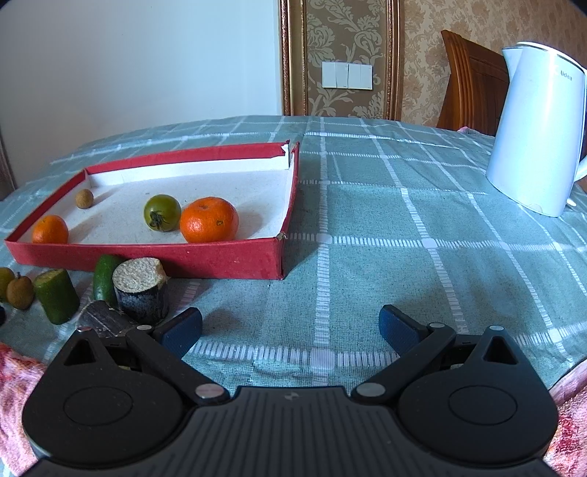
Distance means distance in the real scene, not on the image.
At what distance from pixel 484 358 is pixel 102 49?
114.2cm

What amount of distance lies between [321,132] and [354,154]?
120mm

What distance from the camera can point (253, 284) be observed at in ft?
0.602

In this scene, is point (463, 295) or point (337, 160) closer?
point (463, 295)

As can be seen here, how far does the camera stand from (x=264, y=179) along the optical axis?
30.4 centimetres

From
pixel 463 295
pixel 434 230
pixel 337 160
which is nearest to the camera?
pixel 463 295

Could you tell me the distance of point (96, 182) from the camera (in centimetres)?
33.2

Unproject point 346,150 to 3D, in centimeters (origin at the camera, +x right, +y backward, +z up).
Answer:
(8.4, -39.5, 14.2)

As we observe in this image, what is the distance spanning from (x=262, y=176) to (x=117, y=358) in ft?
0.873

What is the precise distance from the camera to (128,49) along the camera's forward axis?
2.067ft

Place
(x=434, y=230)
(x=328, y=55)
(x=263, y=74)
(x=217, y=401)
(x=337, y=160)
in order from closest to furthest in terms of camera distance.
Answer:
1. (x=217, y=401)
2. (x=434, y=230)
3. (x=337, y=160)
4. (x=328, y=55)
5. (x=263, y=74)

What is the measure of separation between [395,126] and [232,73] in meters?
0.573

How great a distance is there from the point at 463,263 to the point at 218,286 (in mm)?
191

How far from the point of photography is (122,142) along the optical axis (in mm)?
552

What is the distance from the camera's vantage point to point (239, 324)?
0.513 ft

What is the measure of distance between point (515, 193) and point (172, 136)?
0.638 m

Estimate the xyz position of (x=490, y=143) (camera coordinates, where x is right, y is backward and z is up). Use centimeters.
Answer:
(50.4, -52.3, 25.6)

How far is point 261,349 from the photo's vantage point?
143 millimetres

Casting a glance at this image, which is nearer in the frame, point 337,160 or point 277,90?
point 337,160

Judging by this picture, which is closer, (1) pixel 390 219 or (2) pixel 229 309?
(2) pixel 229 309

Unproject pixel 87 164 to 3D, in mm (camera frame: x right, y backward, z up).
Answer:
(-439, -452, 173)

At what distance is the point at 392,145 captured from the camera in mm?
420

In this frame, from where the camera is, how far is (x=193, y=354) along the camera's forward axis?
0.137 metres
